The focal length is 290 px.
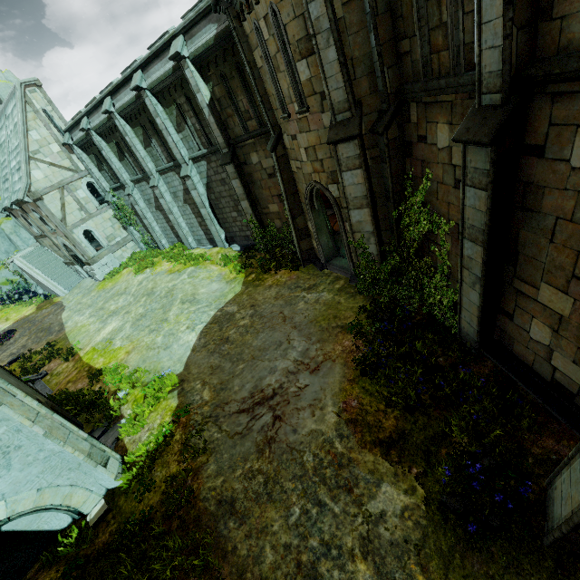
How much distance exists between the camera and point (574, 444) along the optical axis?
5.34 meters

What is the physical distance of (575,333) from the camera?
16.7ft

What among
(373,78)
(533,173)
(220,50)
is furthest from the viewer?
(220,50)

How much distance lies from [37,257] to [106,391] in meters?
23.3

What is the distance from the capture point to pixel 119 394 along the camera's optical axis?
36.1 ft

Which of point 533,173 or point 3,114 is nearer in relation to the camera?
point 533,173

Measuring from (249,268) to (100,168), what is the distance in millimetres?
16160

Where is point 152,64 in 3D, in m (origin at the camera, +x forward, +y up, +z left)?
(13.76, 10.68, 6.51)

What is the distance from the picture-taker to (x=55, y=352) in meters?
16.3

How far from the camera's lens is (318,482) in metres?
6.39

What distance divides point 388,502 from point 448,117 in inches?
314

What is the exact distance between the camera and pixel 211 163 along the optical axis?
1599cm

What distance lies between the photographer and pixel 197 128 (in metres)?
15.0

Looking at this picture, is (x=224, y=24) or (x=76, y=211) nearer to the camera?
(x=224, y=24)

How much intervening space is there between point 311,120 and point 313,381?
7.98 m

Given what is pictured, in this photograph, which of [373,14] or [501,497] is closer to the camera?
[501,497]

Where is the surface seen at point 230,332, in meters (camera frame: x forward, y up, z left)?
(11.93, -1.73, 2.44)

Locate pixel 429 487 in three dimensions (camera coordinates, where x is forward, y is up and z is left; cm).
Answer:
(561, -381, -269)

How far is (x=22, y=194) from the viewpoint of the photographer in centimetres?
1973

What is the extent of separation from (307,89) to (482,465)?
10.1 metres

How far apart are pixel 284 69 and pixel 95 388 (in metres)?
13.4

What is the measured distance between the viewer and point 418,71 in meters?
6.56

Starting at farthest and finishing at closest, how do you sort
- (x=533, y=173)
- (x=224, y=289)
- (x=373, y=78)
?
(x=224, y=289)
(x=373, y=78)
(x=533, y=173)
